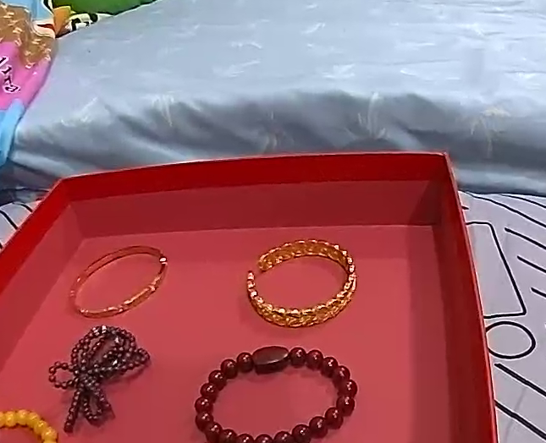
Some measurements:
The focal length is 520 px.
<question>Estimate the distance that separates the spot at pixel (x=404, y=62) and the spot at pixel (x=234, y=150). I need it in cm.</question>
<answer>Straight line: 17.2 cm.</answer>
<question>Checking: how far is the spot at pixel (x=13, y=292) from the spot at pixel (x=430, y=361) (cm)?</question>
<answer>My estimate is 22.4 cm.</answer>
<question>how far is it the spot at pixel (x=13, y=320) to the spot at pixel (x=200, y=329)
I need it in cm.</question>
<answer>Roughly 11.1 cm in a straight line.</answer>
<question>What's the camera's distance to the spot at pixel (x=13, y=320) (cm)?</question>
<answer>26.7 cm from the camera.</answer>
